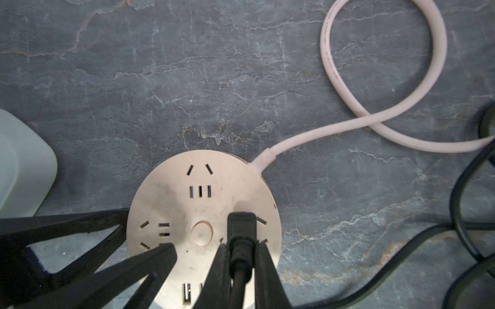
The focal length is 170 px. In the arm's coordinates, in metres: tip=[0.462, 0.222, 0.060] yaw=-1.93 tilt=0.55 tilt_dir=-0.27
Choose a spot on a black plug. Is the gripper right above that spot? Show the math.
Black plug: pixel (241, 227)
Spot straight below the gripper: (243, 252)
Gap right in the picture ~ -0.002 m
Gap up in the picture ~ 0.011 m
Picture right, in the arm's axes = (cos(yaw), sin(yaw)) = (cos(-1.93), sin(-1.93)) = (-0.352, -0.936)
Picture up, in the arm's axes = (-sin(yaw), cos(yaw)) = (0.936, -0.352)
Move = gap right * picture right + gap up * picture up = -0.002 * (-0.352, -0.936) + 0.011 * (0.936, -0.352) = (0.011, -0.002) m
New position = tip + move = (0.462, 0.222) + (0.011, -0.002) = (0.473, 0.220) m
Distance to move = sqrt(0.011**2 + (-0.002)**2) = 0.011 m
Lined up (within 0.02 m)? 0.011 < 0.02, so yes
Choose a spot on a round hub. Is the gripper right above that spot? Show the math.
Round hub: pixel (171, 203)
Spot straight below the gripper: (243, 252)
Gap right in the picture ~ -0.051 m
Gap up in the picture ~ 0.020 m
Picture right, in the arm's axes = (cos(yaw), sin(yaw)) = (cos(-1.93), sin(-1.93)) = (-0.352, -0.936)
Picture up, in the arm's axes = (-sin(yaw), cos(yaw)) = (0.936, -0.352)
Move = gap right * picture right + gap up * picture up = -0.051 * (-0.352, -0.936) + 0.020 * (0.936, -0.352) = (0.037, 0.041) m
New position = tip + move = (0.462, 0.222) + (0.037, 0.041) = (0.499, 0.263) m
Distance to move = sqrt(0.037**2 + 0.041**2) = 0.055 m
Lined up (within 0.02 m)? 0.055 >= 0.02, so no
